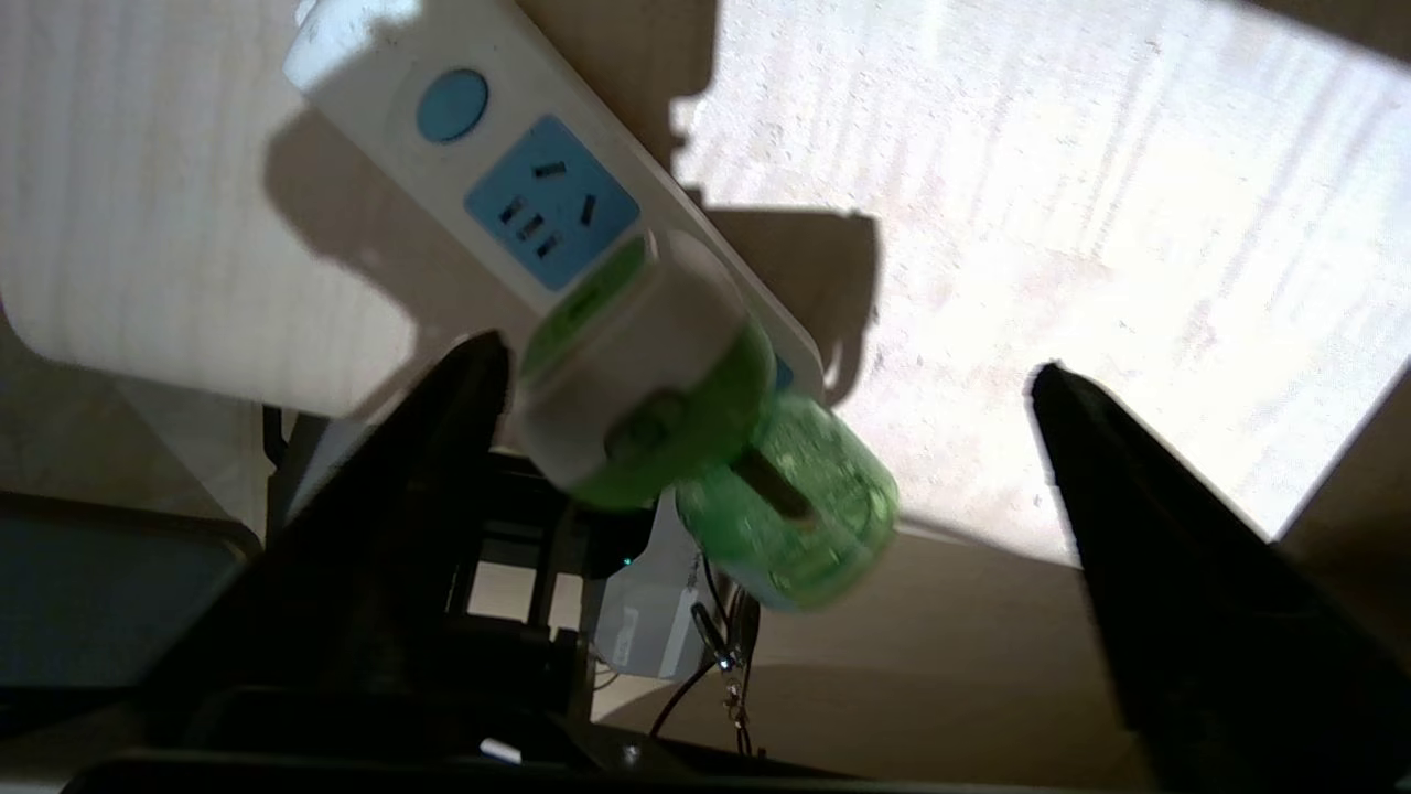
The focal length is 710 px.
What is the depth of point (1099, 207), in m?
0.229
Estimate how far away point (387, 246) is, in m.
0.222
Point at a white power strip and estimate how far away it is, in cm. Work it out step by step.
Location: (438, 78)
Endpoints: (493, 272), (626, 130)
Span in the image = √((626 - 493)² + (272 - 130)²) = 195 px
Real span ≈ 5.8 cm
Depth = focal length · real span / span in the image = 710 · 5.8 / 195 = 21.1 cm
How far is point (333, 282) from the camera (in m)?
0.227
